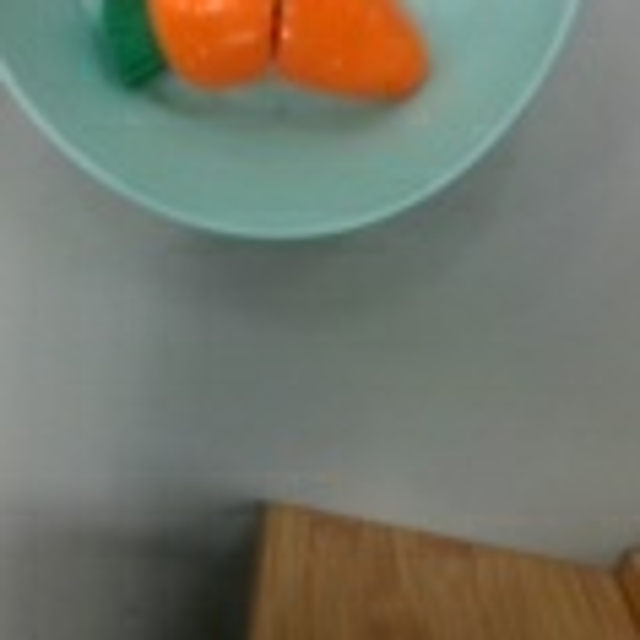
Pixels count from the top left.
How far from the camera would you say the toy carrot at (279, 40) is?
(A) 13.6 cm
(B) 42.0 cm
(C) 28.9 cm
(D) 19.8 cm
D
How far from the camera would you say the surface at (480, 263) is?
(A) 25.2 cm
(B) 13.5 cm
A
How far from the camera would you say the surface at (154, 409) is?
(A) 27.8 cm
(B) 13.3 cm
A
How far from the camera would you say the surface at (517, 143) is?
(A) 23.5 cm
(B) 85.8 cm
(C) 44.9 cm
A
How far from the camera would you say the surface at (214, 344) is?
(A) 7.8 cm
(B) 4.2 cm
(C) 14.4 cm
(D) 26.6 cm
D
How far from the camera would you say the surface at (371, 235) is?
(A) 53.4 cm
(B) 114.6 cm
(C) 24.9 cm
C
